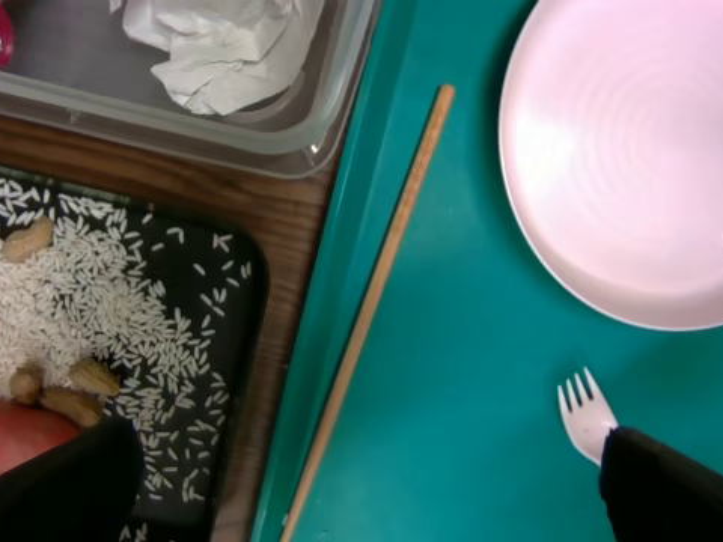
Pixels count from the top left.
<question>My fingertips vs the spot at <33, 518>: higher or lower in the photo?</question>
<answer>The fingertips are higher in the photo.</answer>
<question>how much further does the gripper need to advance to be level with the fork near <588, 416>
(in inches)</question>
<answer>Close to 4.7in.</answer>
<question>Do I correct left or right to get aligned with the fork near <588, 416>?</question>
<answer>Right.</answer>
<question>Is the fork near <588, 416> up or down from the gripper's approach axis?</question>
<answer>In the end effector's frame, the vertical direction toward the fork near <588, 416> is down.</answer>
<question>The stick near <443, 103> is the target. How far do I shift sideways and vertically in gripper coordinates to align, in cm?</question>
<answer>The sideways and vertical offset from the gripper's axis to the stick near <443, 103> is 3.3cm to the right and 4.3cm up.</answer>
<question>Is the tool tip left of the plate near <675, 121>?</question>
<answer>Yes.</answer>
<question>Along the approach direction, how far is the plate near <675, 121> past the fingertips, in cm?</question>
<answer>Approx. 17.5cm.</answer>
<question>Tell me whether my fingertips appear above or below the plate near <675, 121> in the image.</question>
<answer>The fingertips appear below the plate near <675, 121> in the image.</answer>
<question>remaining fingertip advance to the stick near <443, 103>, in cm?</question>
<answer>16.7cm.</answer>
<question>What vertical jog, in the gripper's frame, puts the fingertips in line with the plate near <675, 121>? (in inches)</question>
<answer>The up/down move of the end effector in its own frame that lines it up with the plate near <675, 121> is 1.3in up.</answer>
